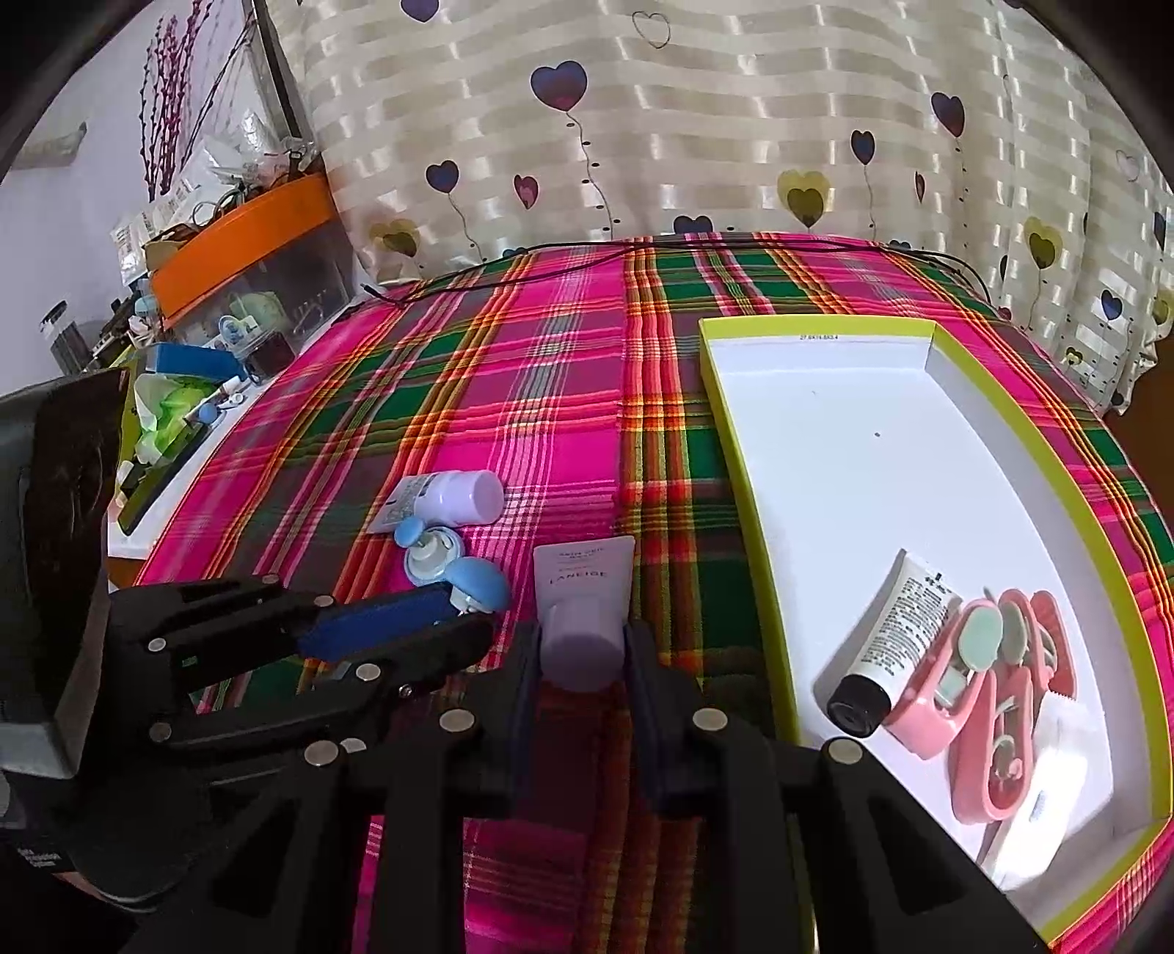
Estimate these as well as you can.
Please state how far the yellow-rimmed white box @ (870,439) has to travel left/right, up/down and forward/back, in directions relative to the camera, to get to the tube @ (580,581).
(1) 13 centimetres to the left, then 6 centimetres up, then 5 centimetres back
(2) 13 centimetres to the left, then 6 centimetres down, then 5 centimetres back
(3) 13 centimetres to the right, then 6 centimetres down, then 5 centimetres back
(4) 13 centimetres to the right, then 6 centimetres up, then 5 centimetres back
2
Is the measured width of the tube below 1 centimetre?
(1) No
(2) Yes
1
